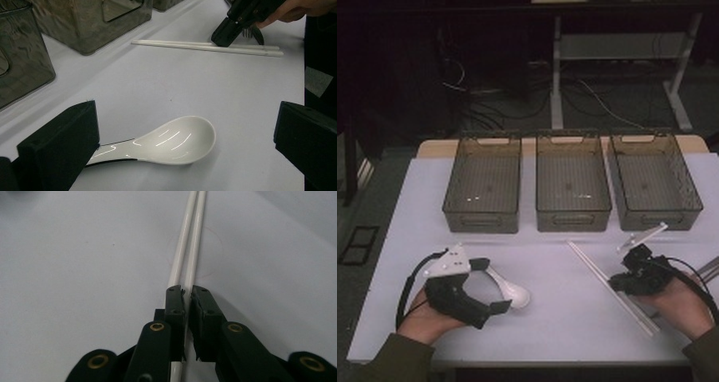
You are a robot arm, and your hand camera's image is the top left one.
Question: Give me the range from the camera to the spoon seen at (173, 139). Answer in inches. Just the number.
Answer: 6.6

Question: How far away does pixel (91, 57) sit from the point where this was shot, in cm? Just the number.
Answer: 23.3

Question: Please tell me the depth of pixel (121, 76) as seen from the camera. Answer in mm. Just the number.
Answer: 217

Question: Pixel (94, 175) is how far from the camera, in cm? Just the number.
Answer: 14.0

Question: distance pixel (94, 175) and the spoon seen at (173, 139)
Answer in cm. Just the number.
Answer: 7.0

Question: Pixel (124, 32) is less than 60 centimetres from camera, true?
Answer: Yes.

